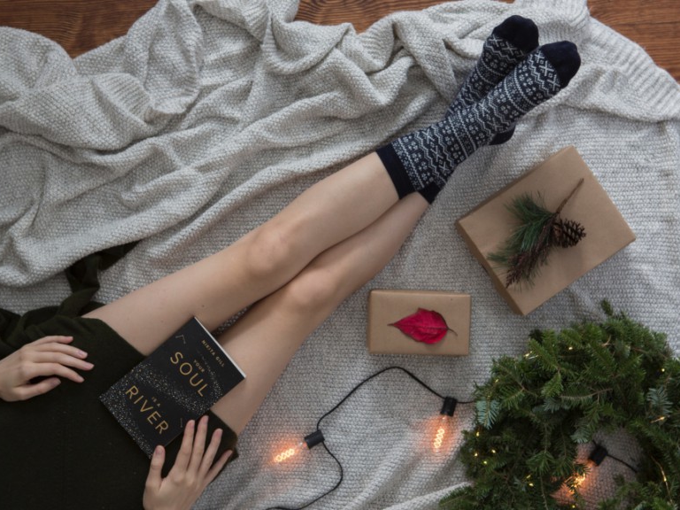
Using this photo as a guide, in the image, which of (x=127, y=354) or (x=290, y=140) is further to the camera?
(x=290, y=140)

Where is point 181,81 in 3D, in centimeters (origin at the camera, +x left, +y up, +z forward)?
(33, 36, 119)

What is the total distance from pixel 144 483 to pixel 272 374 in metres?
0.28

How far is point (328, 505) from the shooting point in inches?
46.2

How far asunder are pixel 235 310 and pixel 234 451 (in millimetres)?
260

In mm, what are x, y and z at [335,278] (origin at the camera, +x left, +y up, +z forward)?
(9, -44, 1078)

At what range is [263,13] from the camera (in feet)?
3.82

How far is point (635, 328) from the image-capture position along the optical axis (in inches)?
39.7

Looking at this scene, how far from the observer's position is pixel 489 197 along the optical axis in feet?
3.71

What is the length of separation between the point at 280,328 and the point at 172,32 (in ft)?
2.17

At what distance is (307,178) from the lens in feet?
3.95

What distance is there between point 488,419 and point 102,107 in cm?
94

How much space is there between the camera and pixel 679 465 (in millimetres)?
921

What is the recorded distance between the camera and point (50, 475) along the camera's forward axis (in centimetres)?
92

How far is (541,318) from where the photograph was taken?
1200 millimetres

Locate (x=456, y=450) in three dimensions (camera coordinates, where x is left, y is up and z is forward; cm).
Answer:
(-24, -40, 117)

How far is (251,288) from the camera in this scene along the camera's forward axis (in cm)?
105

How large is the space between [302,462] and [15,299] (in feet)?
2.19

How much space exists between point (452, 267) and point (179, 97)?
0.67m
